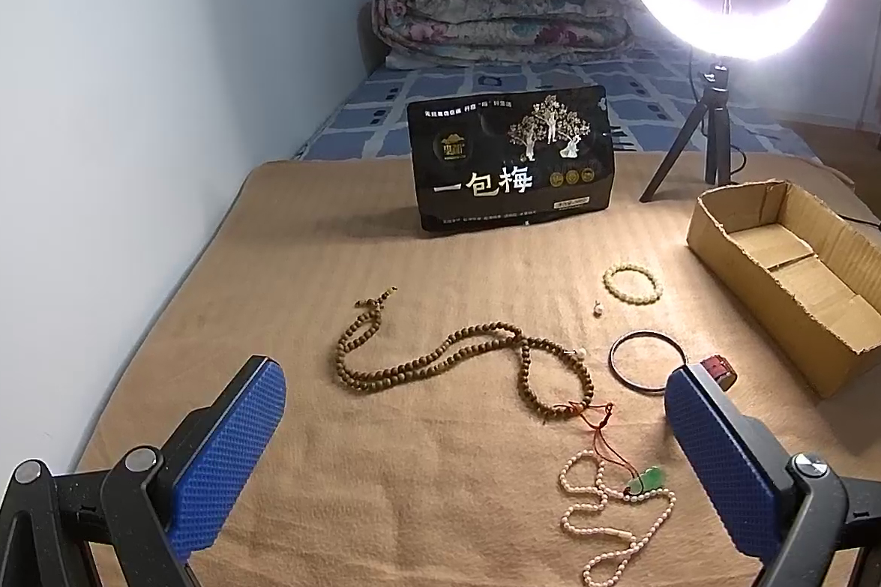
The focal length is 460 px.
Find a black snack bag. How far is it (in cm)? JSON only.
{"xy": [507, 157], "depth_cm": 51.9}
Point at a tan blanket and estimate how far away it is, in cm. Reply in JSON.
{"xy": [391, 556], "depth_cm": 24.5}
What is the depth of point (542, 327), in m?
0.412
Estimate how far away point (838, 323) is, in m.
0.353
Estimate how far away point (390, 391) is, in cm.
36.0
